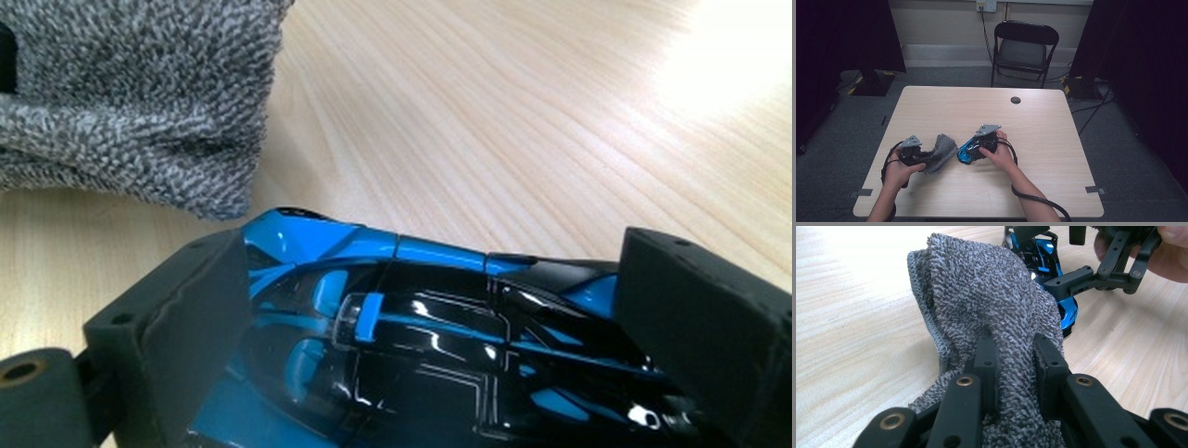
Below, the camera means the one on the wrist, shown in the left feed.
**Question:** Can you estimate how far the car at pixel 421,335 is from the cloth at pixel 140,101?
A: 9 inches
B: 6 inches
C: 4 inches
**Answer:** C

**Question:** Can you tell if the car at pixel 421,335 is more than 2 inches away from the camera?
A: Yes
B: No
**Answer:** A

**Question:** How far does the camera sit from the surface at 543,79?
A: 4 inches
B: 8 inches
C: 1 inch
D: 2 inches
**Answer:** B

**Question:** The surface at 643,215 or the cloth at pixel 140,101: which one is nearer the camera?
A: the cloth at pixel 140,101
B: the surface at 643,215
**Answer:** A

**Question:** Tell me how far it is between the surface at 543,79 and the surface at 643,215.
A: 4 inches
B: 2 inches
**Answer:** A

